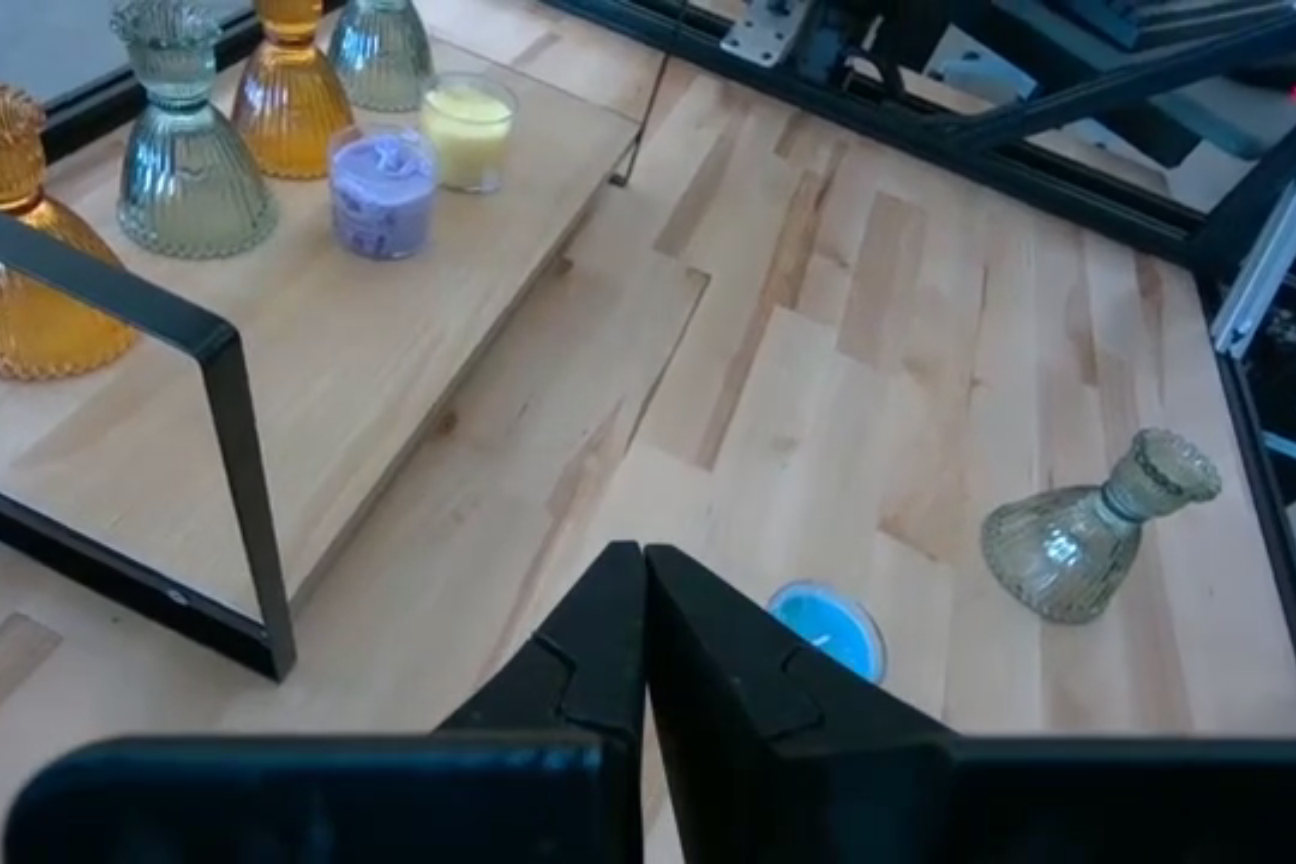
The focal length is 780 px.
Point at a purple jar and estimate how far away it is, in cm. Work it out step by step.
Location: (382, 154)
Opposite edges: (382, 128), (382, 258)
Apparent span = 258 − 128 = 130 px
True span ≈ 6.0 cm
Distance from the camera = focal length × true span ÷ apparent span = 780 × 6.0 ÷ 130 = 36.0 cm
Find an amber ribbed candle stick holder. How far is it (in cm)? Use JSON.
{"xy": [30, 334], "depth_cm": 28.5}
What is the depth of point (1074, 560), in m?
0.38
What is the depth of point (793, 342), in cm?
48.4
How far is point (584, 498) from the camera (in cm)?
37.2
